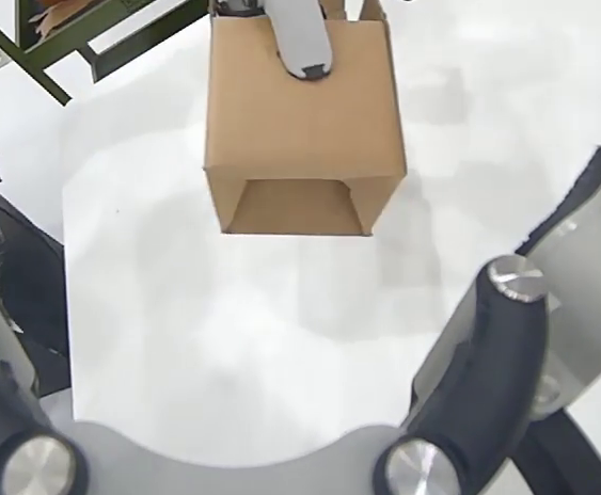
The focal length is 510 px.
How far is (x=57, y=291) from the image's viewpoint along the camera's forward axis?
3.041 feet

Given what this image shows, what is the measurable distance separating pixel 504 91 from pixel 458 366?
37.5cm

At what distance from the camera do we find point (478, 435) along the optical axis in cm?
7.1

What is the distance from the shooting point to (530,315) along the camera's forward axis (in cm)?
7.9

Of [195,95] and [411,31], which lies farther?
[195,95]

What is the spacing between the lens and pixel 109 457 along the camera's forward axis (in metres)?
0.07

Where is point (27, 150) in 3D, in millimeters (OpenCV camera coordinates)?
(-884, -295, 1531)

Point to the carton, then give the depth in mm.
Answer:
(297,118), 208 mm

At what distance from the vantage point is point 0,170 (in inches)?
60.40

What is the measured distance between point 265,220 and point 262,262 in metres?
0.17

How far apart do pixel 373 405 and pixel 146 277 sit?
223 millimetres

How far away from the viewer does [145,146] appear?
51.8 cm

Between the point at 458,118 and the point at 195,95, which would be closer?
the point at 458,118

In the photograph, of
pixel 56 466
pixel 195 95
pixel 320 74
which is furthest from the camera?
pixel 195 95

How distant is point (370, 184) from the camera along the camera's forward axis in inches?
8.47

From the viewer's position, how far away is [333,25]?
220 mm

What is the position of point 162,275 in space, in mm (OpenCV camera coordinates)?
(-125, 25, 459)

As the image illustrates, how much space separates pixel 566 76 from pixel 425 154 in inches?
4.85
